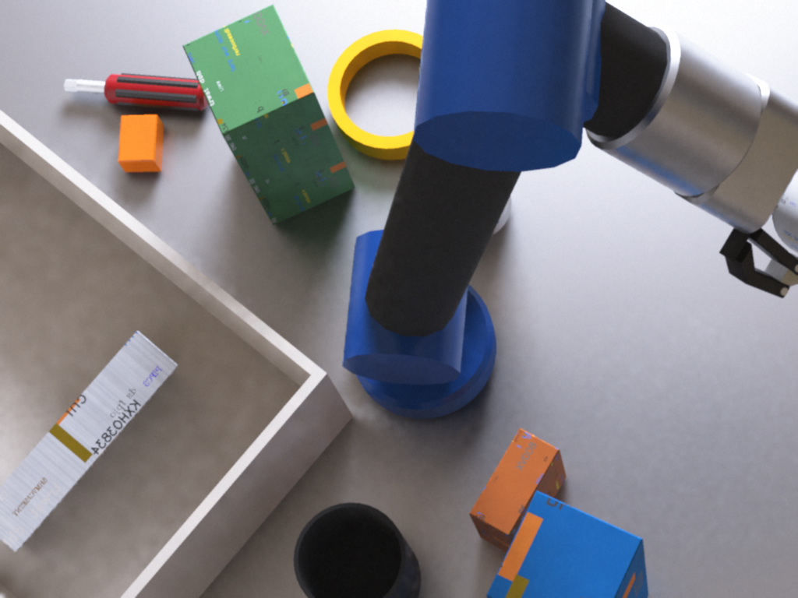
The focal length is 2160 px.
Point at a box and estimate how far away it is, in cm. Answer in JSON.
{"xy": [80, 437], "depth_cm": 147.4}
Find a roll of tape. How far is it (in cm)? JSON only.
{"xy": [344, 75], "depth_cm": 160.9}
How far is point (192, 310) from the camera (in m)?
1.587
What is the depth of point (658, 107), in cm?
109.6
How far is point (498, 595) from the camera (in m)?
1.288
